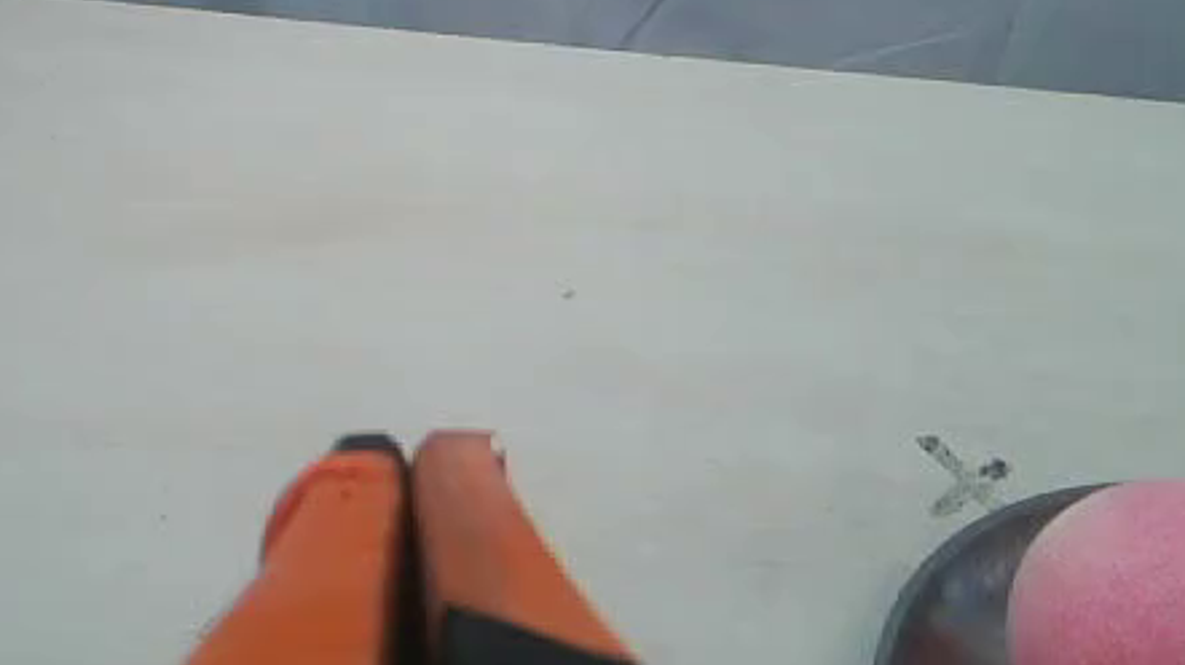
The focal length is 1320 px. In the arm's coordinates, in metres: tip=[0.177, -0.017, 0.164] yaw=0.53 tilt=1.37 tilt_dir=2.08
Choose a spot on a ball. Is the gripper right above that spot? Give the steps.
Ball: at (1148, 658)
Going straight down, the gripper lands: below the picture
Error right in the picture ≈ 0.175 m
Error up in the picture ≈ 0.104 m
Picture right, in the arm's axes = (cos(yaw), sin(yaw)) = (cos(0.53), sin(0.53)) = (0.863, 0.506)
Picture up, in the arm's axes = (-sin(yaw), cos(yaw)) = (-0.506, 0.863)
Move = error right × picture right + error up × picture up = 0.175 × (0.863, 0.506) + 0.104 × (-0.506, 0.863) = (0.098, 0.178) m
New position = tip + move = (0.177, -0.017) + (0.098, 0.178) = (0.275, 0.161) m
Distance to move = √(0.098² + 0.178²) = 0.203 m
Lined up (within 0.02 m)? 0.203 ≥ 0.02, so no
